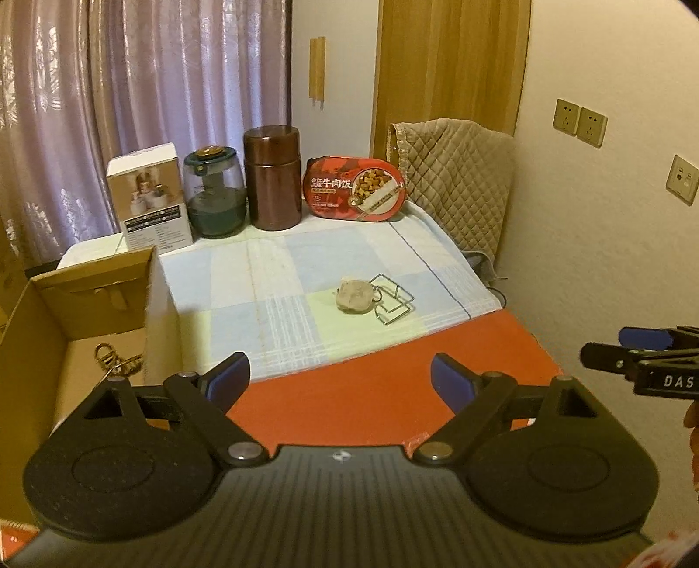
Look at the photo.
Along the camera's viewing axis, the long pale purple curtain located at <130, 100> is 1001 mm out.
The checked cloth located at <279, 280> and the cardboard box located at <88, 306> differ in depth, and the closer of them is the cardboard box.
The tall wooden panel located at <455, 61> lies at roughly 648 mm from the camera.
The distance from the camera to point <538, 220> is 861 mm.
The distance from the camera to point <230, 91> is 1160 mm.
Measured from the camera, point <142, 192> is 473 mm away.
Relative to the camera, point <560, 221> sits at a depth of 783 mm.
Going straight from the checked cloth located at <279, 280> to the long pale purple curtain located at <130, 100> covers 1182 mm.
